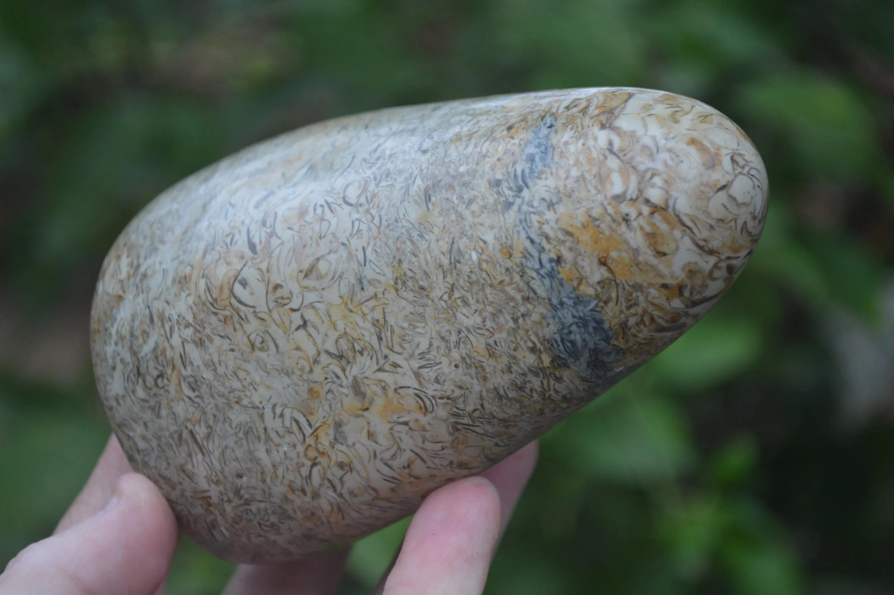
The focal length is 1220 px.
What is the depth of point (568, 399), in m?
0.206
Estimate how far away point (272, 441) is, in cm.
21.6
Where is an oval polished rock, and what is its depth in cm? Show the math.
Position in the image: (408, 298)
Edge pixels: (113, 427), (756, 153)
Size in pixels = √((756 - 113)² + (427 - 153)²) = 699 px
True size ≈ 12.0 cm
Distance = focal length × true size / size in pixels = 1220 × 12.0 / 699 = 20.9 cm
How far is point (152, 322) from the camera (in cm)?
22.1
